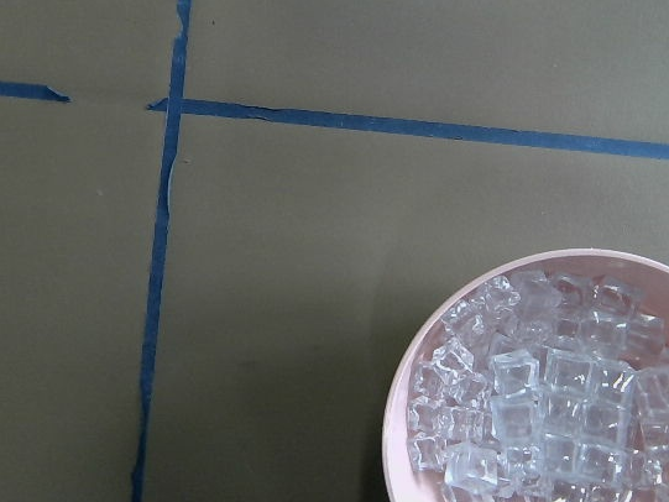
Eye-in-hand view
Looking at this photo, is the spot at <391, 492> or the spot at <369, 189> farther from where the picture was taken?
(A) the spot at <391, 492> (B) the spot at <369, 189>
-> (B) the spot at <369, 189>
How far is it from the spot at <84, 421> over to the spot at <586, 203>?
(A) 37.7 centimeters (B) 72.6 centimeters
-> (A) 37.7 centimeters
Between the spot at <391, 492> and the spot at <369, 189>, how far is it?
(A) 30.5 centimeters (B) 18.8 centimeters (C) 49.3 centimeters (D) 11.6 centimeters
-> (B) 18.8 centimeters
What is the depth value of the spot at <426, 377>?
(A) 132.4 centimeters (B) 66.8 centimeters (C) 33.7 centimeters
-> (C) 33.7 centimeters
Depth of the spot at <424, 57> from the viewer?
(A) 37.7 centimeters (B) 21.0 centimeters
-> (A) 37.7 centimeters
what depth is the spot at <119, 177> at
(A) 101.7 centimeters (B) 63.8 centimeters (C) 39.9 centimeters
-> (C) 39.9 centimeters
